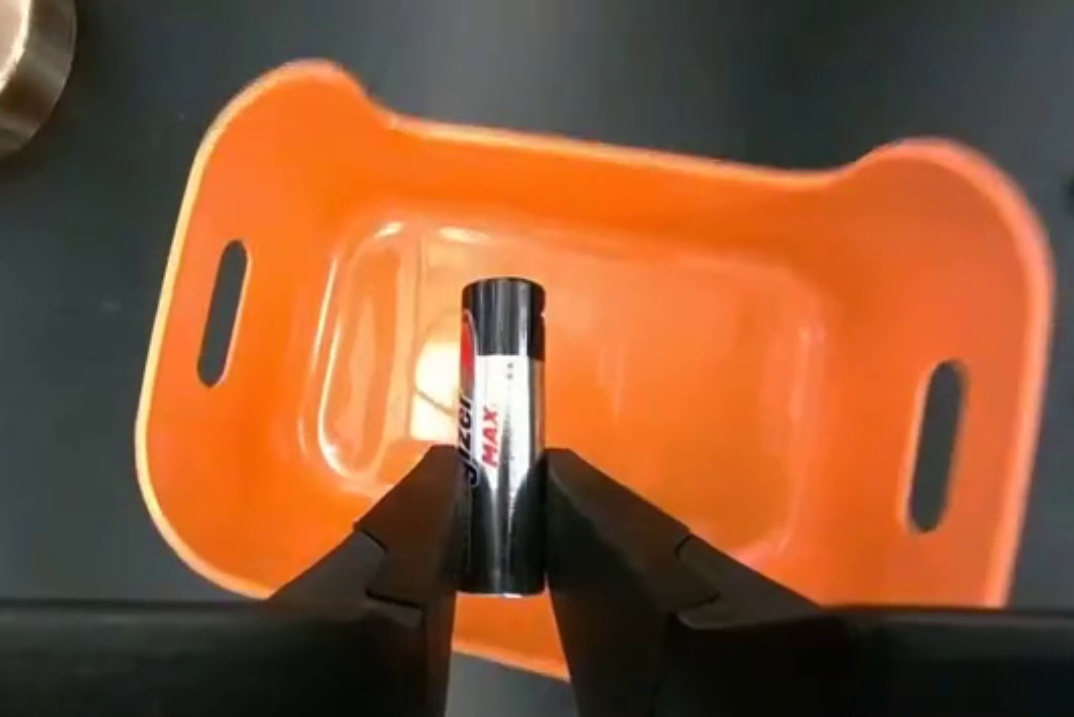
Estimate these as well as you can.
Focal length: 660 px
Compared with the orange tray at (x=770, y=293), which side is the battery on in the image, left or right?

left

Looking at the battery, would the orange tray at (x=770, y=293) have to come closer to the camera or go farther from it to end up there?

closer

